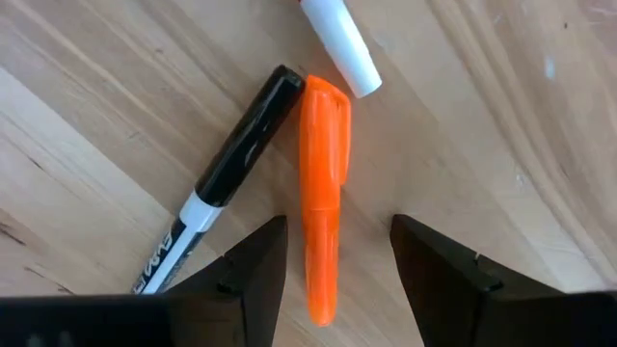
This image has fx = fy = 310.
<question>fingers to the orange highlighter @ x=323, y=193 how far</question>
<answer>0.8 in</answer>
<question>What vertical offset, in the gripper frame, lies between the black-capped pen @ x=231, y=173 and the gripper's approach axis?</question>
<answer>up by 0.9 in</answer>
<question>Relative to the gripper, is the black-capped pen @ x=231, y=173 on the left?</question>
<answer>yes</answer>
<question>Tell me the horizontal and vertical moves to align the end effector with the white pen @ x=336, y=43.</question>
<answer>left by 0.2 in / up by 2.3 in</answer>
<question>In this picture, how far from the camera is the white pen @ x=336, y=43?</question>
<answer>3.5 in</answer>
